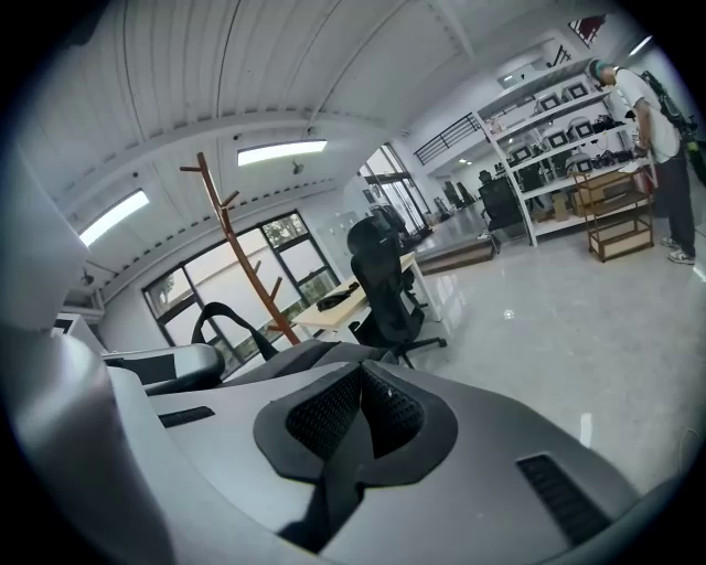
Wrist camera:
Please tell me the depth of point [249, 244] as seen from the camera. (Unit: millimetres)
2773 millimetres.
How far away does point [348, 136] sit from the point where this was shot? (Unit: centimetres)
The camera is 229.2 centimetres from point [348, 136].
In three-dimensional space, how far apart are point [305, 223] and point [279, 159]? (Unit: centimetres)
It's about 153.5 centimetres.
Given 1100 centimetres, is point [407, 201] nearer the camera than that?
Yes
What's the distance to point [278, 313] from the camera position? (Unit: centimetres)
I'd say 50.5 centimetres.
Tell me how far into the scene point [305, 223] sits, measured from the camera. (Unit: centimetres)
The camera is 345.1 centimetres from point [305, 223].
